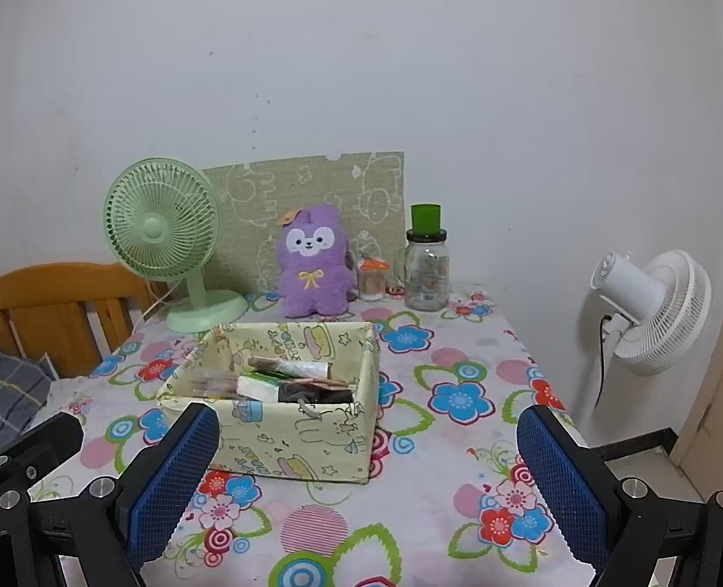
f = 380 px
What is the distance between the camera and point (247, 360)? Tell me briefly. The camera is 417 mm from point (247, 360).
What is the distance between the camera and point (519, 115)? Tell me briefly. The camera is 670 mm from point (519, 115).
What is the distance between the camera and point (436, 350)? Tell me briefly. The camera is 545 mm from point (436, 350).
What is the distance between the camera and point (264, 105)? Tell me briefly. The camera is 677 mm from point (264, 105).
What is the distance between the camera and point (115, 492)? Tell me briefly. The camera is 62 mm from point (115, 492).
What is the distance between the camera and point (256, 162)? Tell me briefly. The camera is 721 mm from point (256, 162).
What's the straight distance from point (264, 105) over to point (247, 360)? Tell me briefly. Approximately 531 mm.
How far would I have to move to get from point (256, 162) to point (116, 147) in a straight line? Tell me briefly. Straight line: 361 mm.
